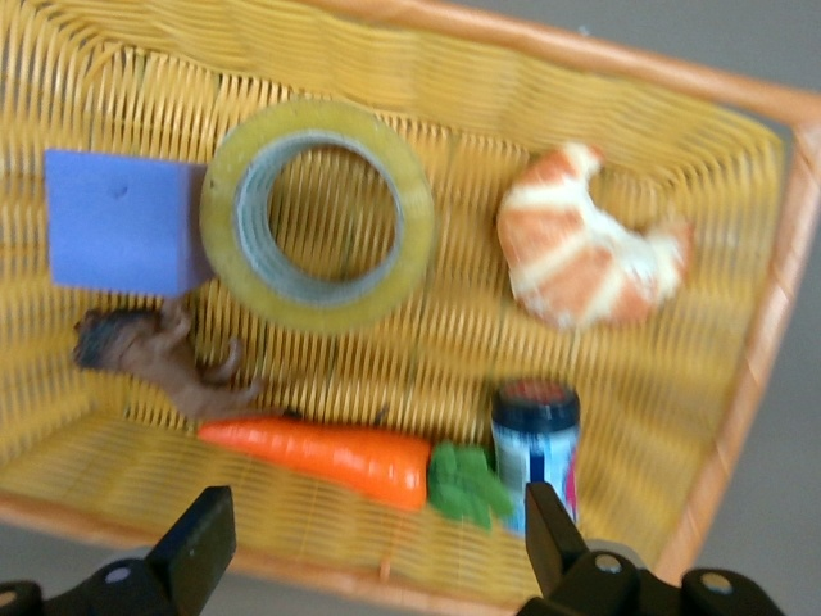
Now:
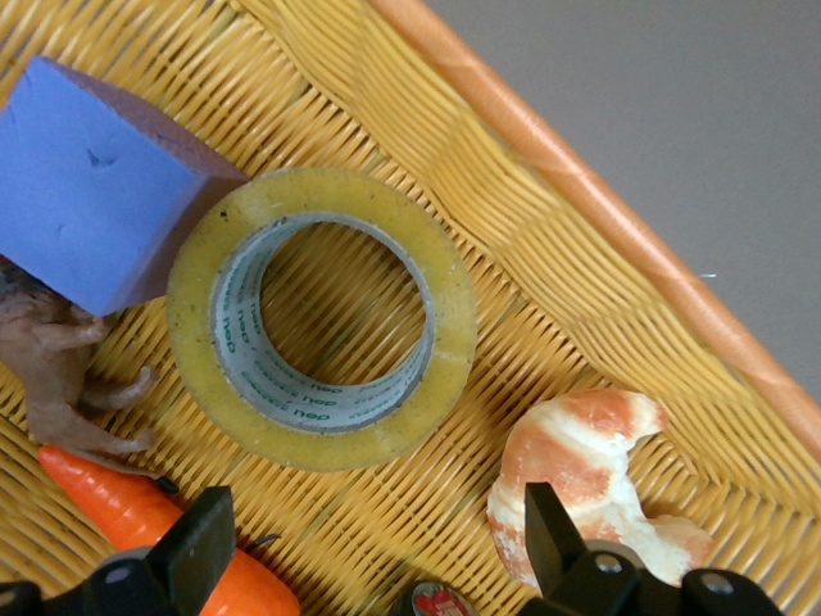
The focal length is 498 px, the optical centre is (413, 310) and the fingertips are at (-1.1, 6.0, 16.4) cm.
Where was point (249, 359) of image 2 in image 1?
[290, 280]
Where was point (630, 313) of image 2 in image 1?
[523, 87]
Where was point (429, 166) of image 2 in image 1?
[330, 77]
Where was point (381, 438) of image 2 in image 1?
[401, 272]
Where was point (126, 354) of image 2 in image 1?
[214, 340]
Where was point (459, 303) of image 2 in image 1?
[396, 150]
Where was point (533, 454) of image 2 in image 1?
[515, 230]
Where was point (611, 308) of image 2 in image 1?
[509, 94]
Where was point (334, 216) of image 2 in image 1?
[280, 141]
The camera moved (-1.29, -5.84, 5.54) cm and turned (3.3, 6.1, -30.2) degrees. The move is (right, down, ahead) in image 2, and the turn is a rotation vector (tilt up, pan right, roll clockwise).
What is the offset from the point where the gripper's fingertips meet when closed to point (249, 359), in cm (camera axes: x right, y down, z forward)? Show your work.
In image 1: (290, 280)
Lens distortion: small
With the camera's turn undone = (290, 280) rotated by (-3.3, -6.1, 30.2) degrees = (261, 234)
Parallax in y = 234 - 359 = -125 px
Pixels from centre = 234 - 310 = -76 px
Depth = (focal length · move down - pixels from centre · move ahead) / parallax = (498 · (-5.84) - (-76) · 5.54) / (-125) = (-2908.32 - (-421.04)) / (-125) = -2487.28 / (-125) = 19.9 cm
Right of the camera = (x - centre x) · depth / focal length = (249 - 413) · 19.9 / 498 = -6.6 cm
Down from the camera = (y - centre y) · depth / focal length = (359 - 310) · 19.9 / 498 = 2.0 cm
Offset = (right, down, depth) - fingertips = (-6.6, 2.0, 19.9) - (-1.1, 6.0, 16.4) = (-5.5, -4.0, 3.5) cm
Would closing now pinch that exact spot? no
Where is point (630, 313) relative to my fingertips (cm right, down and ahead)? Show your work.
In image 1: (523, 87)
Lens distortion: small
With the camera's turn undone = (523, 87) rotated by (-3.3, -6.1, 30.2) degrees = (554, 193)
Parallax in y = 193 - 313 = -120 px
Pixels from centre = 193 - 310 = -117 px
Depth = (focal length · move down - pixels from centre · move ahead) / parallax = (498 · (-5.84) - (-117) · 5.54) / (-120) = (-2908.32 - (-648.18)) / (-120) = -2260.14 / (-120) = 18.8 cm
Right of the camera = (x - centre x) · depth / focal length = (630 - 413) · 18.8 / 498 = 8.2 cm
Down from the camera = (y - centre y) · depth / focal length = (313 - 310) · 18.8 / 498 = 0.1 cm
Offset = (right, down, depth) - fingertips = (8.2, 0.1, 18.8) - (-1.1, 6.0, 16.4) = (9.3, -5.9, 2.4) cm
Would closing now pinch that exact spot? no
